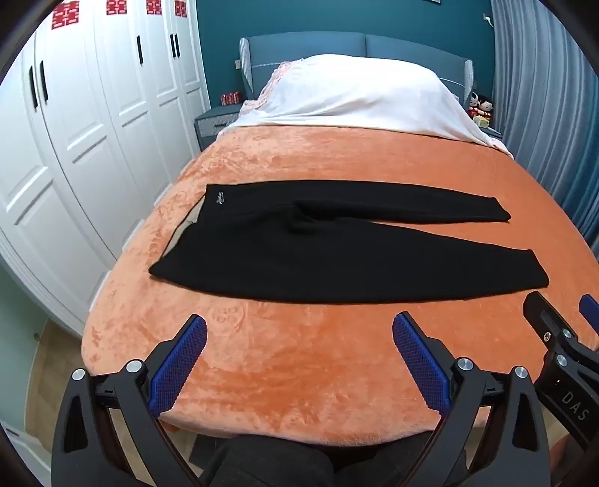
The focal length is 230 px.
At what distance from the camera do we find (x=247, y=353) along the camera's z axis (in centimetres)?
30.4

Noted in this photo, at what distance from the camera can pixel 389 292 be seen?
360 millimetres

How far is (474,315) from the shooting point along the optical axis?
0.32 metres

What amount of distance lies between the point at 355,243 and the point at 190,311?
1.064 ft

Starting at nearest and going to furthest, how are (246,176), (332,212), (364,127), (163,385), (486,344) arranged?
(163,385)
(486,344)
(332,212)
(246,176)
(364,127)

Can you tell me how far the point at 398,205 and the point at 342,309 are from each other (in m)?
0.31

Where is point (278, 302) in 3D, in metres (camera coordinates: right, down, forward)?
(-0.036, 0.079, 0.368)

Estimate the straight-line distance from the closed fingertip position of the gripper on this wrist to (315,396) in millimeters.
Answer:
201

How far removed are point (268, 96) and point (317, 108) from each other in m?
0.45

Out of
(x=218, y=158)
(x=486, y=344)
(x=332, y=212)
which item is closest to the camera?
(x=486, y=344)

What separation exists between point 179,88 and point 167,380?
1983mm

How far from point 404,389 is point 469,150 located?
1199mm

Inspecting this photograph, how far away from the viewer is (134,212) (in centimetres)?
108.6

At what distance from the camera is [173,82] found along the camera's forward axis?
1.18 m

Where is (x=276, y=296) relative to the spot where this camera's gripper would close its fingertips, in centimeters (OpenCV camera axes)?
(-4.0, 3.6, 23.7)

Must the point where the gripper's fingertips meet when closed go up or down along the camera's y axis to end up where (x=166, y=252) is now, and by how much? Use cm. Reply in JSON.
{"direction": "up", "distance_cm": 3.5}

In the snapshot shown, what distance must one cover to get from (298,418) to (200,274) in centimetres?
29.0

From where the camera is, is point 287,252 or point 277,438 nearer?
point 277,438

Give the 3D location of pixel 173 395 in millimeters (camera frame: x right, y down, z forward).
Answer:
(-51, 56, 69)

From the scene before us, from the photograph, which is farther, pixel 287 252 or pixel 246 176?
pixel 246 176

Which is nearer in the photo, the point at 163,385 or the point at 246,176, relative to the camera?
the point at 163,385

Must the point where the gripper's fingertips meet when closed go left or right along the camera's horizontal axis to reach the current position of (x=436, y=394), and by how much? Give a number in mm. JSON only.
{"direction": "right", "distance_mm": 49}

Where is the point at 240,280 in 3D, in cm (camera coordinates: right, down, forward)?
(-10.4, 4.7, 38.9)

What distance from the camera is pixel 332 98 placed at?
0.98 meters

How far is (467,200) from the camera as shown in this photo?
0.55 meters

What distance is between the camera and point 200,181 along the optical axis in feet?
2.20

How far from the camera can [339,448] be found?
0.754 ft
